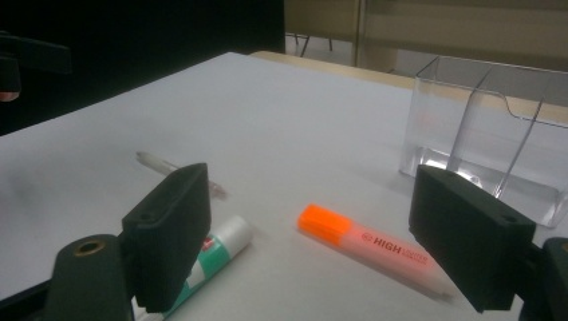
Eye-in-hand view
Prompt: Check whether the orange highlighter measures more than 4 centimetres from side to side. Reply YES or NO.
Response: NO

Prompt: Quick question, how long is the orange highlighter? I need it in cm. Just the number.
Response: 11.4

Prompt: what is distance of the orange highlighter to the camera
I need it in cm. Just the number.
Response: 21.4

